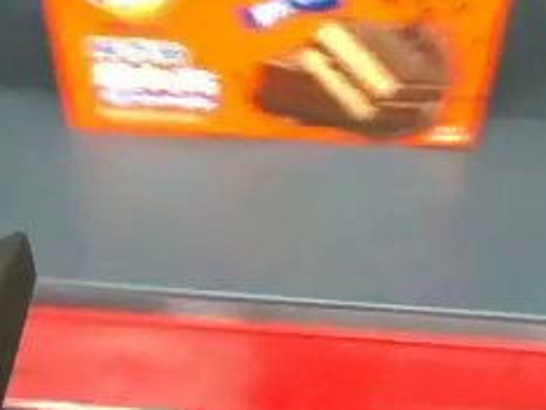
The range from the camera to pixel column 106, row 90 is 339 millimeters.
The scene depth at pixel column 244, row 123 is 349 millimeters.
The distance from pixel column 106, row 90 to the orange cake box at column 280, row 5 is 84 millimeters.
